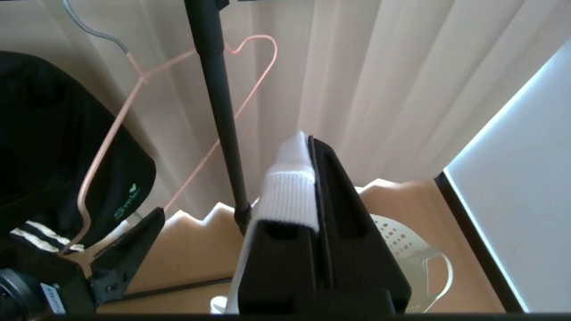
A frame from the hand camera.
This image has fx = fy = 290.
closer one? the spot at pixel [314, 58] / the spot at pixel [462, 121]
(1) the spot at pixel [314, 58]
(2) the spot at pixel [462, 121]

(1) the spot at pixel [314, 58]

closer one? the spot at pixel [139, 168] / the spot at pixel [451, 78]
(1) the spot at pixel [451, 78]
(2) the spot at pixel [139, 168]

(2) the spot at pixel [139, 168]

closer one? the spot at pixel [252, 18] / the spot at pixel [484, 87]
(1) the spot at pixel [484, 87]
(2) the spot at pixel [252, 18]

(2) the spot at pixel [252, 18]

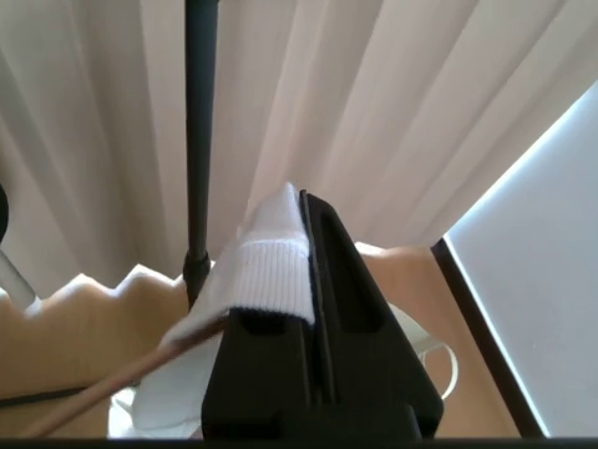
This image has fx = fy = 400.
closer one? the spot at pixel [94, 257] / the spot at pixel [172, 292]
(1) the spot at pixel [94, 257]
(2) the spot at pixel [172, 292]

(1) the spot at pixel [94, 257]

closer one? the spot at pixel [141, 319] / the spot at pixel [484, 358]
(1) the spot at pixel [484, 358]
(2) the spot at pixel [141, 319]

(2) the spot at pixel [141, 319]

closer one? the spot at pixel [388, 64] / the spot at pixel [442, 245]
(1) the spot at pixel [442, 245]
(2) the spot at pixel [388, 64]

(2) the spot at pixel [388, 64]

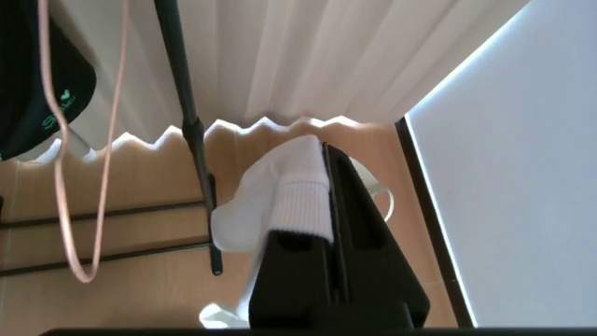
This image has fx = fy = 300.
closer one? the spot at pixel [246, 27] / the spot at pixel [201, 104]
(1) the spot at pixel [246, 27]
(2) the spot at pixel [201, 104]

(1) the spot at pixel [246, 27]

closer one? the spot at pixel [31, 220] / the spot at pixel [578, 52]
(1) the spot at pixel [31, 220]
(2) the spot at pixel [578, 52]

(2) the spot at pixel [578, 52]

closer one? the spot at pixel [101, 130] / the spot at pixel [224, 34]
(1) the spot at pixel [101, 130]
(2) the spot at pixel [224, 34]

(2) the spot at pixel [224, 34]

